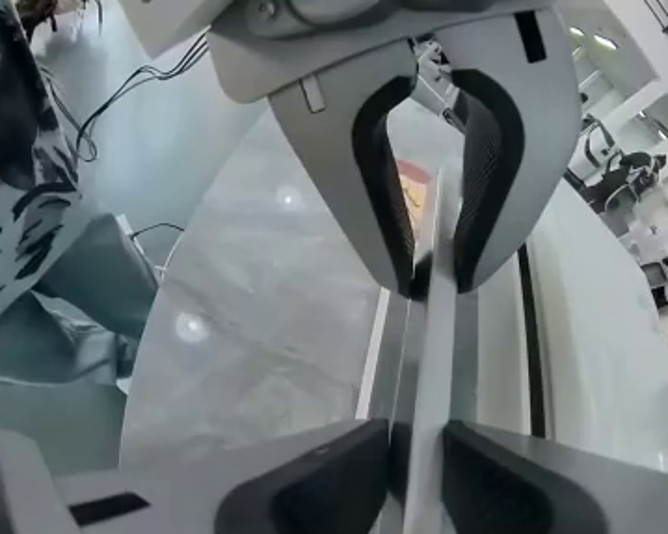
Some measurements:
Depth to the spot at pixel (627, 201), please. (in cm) Approximately 219.6 centimeters.
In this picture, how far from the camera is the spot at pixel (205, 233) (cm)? Its depth is about 34.3 centimeters.
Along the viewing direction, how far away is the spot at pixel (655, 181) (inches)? I'd estimate 72.4 inches.
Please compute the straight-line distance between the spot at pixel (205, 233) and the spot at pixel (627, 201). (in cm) About 418.3 centimeters.
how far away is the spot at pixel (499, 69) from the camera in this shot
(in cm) Maybe 6.3 centimeters.
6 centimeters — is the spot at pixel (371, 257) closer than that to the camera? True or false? false
